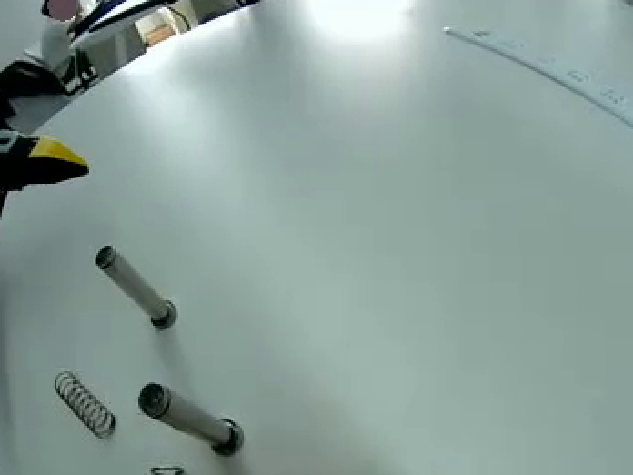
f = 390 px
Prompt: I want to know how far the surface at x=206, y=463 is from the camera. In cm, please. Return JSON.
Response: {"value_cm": 14.6}

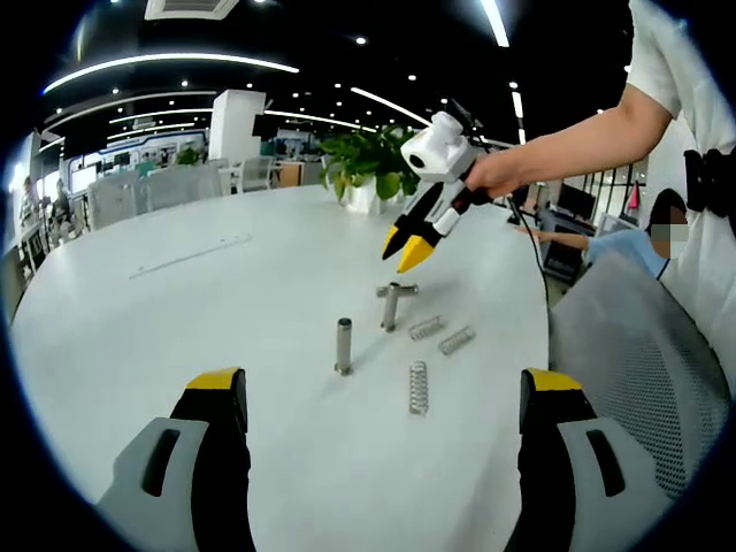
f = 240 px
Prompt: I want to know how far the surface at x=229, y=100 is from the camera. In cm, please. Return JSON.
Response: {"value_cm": 378.5}

